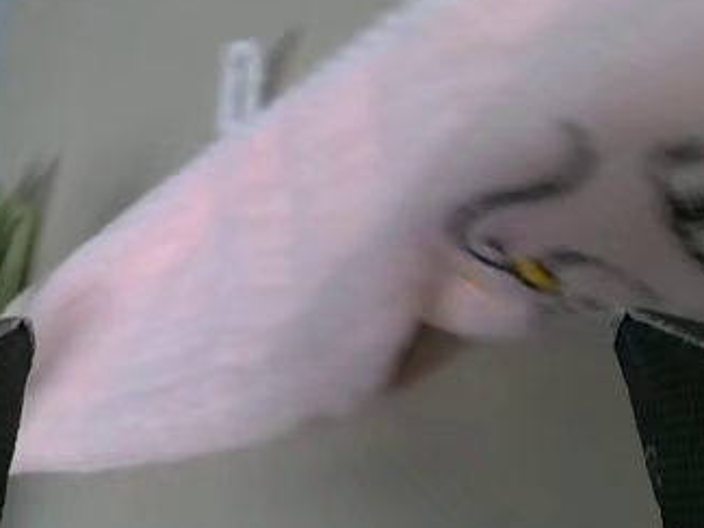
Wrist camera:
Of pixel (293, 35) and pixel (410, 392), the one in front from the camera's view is pixel (410, 392).
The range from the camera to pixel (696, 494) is 4 inches.
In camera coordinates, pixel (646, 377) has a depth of 4 inches.
